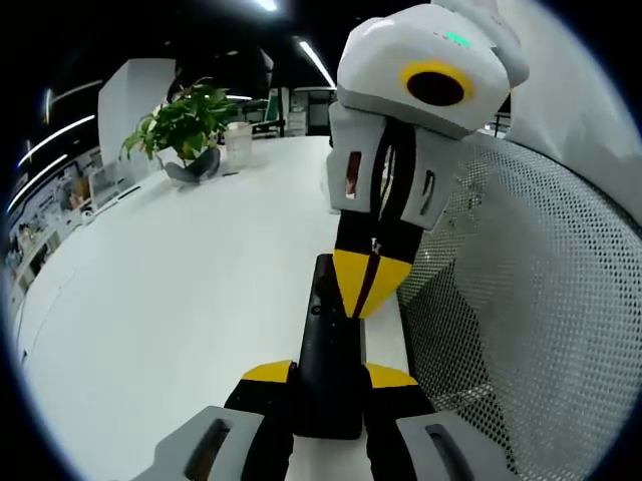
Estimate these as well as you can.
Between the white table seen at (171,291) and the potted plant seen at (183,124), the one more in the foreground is the white table.
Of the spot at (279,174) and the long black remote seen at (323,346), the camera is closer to the long black remote seen at (323,346).
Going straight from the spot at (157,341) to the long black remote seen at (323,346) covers 15 centimeters.
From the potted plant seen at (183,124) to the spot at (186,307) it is 55 centimeters.
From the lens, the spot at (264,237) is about 25 centimeters away.
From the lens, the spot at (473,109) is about 7 centimeters away.
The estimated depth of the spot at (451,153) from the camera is 10 centimeters.
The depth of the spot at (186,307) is 16 centimeters.
